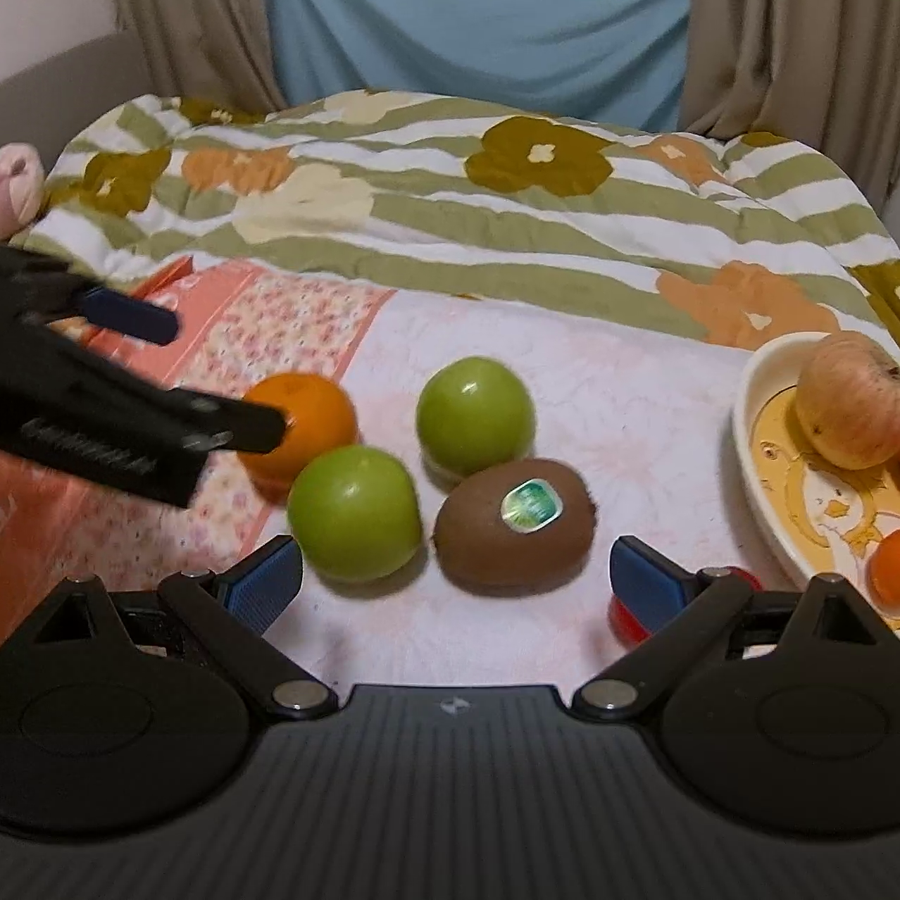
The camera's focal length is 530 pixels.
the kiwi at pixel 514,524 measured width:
61 millimeters
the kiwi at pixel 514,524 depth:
186 millimeters
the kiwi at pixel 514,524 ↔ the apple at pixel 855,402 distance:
174 millimeters
